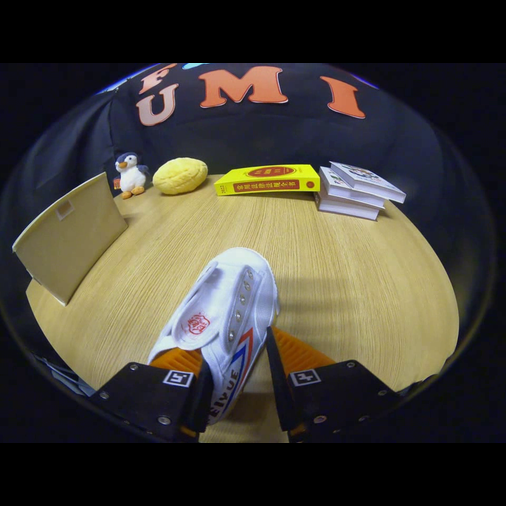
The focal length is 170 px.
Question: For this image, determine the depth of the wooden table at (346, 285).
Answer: 20.3 centimeters.

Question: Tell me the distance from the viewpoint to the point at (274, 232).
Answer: About 29.4 centimeters from the camera.

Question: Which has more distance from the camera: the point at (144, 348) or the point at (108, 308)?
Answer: It would be the point at (108, 308).

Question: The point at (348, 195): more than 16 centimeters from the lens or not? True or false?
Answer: true

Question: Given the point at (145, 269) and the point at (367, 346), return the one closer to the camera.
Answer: The point at (367, 346) sits closer.

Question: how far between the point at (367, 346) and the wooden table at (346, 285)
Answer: It's about 9.9 centimeters.

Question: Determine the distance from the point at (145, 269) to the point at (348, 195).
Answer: Roughly 43.5 centimeters in a straight line.

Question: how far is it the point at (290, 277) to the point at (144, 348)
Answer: The distance is about 21.0 centimeters.

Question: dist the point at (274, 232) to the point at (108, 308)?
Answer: Straight line: 30.5 centimeters.

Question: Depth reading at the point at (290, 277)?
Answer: 22.0 centimeters or so.

